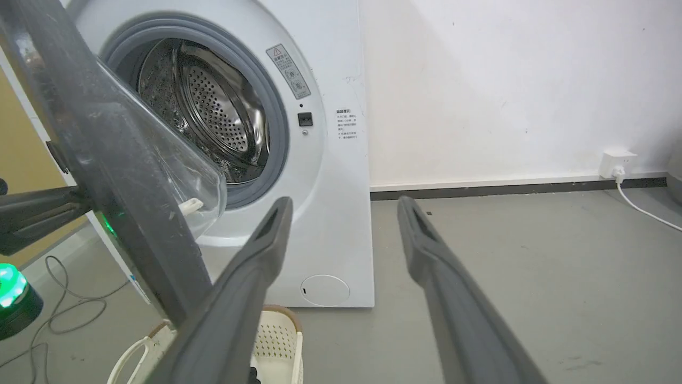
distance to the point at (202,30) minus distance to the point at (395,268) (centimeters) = -39.4
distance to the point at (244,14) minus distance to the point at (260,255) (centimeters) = 27.6
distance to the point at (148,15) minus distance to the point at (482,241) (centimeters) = -45.3
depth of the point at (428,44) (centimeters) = 79.0
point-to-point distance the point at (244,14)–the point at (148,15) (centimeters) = 15.3
